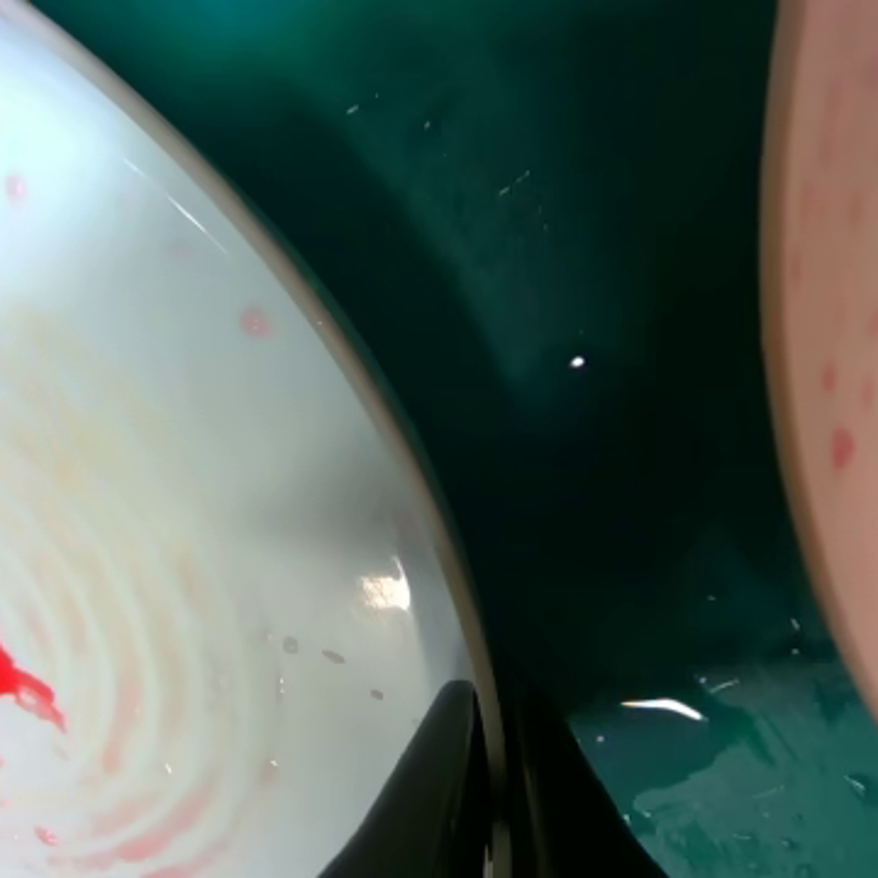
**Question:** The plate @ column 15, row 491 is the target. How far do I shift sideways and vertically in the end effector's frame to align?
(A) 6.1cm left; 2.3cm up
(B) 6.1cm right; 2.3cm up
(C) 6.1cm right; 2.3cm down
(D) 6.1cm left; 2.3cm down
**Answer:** A

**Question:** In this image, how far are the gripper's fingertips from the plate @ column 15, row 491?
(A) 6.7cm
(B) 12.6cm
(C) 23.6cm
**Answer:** A

